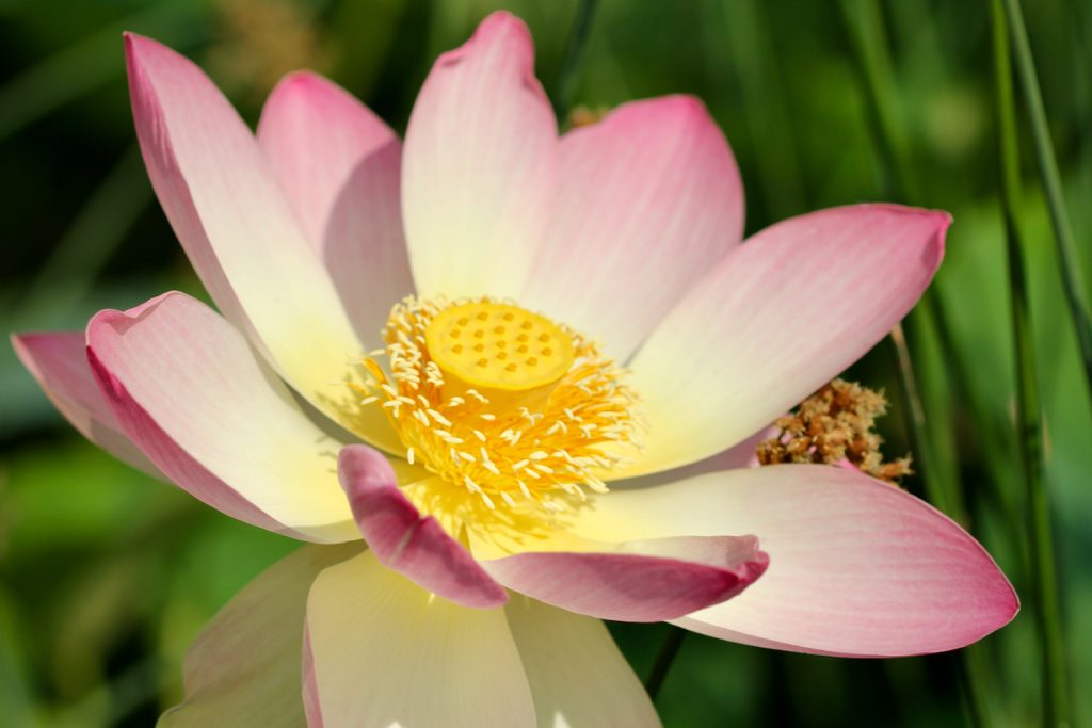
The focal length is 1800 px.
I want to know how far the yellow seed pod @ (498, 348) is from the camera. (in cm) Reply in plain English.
Relative to the camera, the yellow seed pod @ (498, 348) sits at a depth of 37.5 cm.
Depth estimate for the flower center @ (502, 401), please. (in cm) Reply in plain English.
The estimated depth of the flower center @ (502, 401) from the camera is 37.6 cm.
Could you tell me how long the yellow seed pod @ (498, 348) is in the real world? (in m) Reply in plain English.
End to end, the yellow seed pod @ (498, 348) spans about 0.032 m.
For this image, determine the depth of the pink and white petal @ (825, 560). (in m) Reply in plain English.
From the viewpoint of this photo, the pink and white petal @ (825, 560) is 0.336 m away.
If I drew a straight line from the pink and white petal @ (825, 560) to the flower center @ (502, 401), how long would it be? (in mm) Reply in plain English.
In the real scene, the pink and white petal @ (825, 560) and the flower center @ (502, 401) are separated by 79 mm, point to point.
